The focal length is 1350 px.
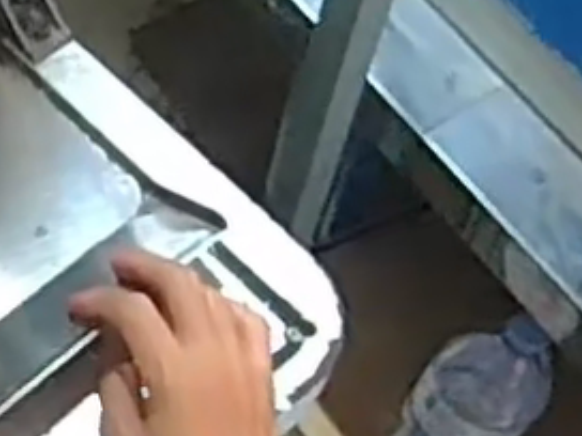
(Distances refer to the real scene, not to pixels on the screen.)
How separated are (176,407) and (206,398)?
1.4 cm

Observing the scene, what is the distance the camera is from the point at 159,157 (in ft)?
2.338

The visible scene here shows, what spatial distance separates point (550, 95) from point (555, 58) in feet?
0.086

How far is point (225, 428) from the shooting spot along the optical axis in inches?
23.40

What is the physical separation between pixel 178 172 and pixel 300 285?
0.295 ft

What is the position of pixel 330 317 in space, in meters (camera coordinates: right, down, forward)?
(0.019, 0.049, 0.677)

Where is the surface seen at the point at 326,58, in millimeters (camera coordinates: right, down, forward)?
(21, -98, 844)

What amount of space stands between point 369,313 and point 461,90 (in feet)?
1.197

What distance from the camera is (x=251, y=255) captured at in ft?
2.261

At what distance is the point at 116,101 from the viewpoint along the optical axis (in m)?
0.723

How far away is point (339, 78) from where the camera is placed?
2.796 feet

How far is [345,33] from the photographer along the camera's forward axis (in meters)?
0.810

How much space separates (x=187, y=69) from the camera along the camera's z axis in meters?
1.936

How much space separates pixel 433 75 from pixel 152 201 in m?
0.294

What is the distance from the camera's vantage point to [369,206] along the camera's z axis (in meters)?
1.223

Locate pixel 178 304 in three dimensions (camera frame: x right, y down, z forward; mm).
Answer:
(-51, 40, 618)

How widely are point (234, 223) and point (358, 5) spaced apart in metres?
0.167

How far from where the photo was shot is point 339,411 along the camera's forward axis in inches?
50.00
